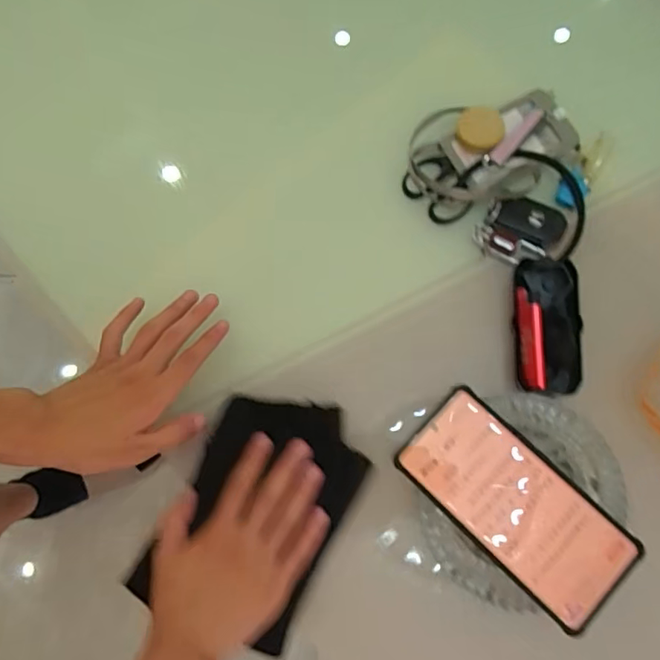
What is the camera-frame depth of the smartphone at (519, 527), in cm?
37.4
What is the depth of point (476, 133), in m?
0.471
